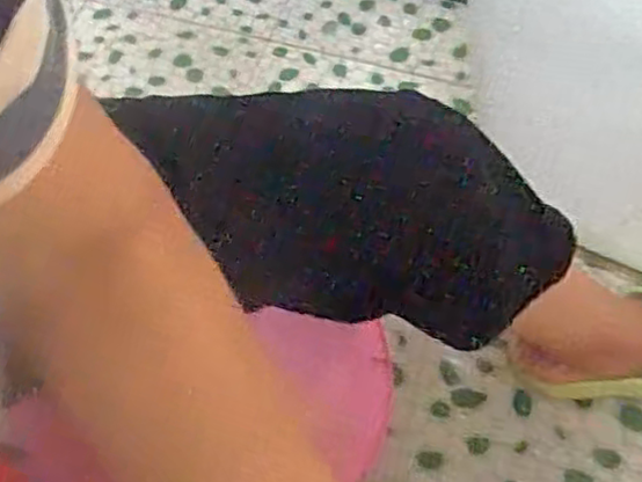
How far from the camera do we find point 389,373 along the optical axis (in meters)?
0.84

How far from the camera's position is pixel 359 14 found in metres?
1.14

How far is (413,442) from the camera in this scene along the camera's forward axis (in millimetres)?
833

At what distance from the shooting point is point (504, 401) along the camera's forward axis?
83.4cm

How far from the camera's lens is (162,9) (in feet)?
3.65

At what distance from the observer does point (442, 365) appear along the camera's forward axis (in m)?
0.83

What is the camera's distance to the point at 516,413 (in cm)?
83.2

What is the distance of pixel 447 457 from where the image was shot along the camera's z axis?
0.82 metres
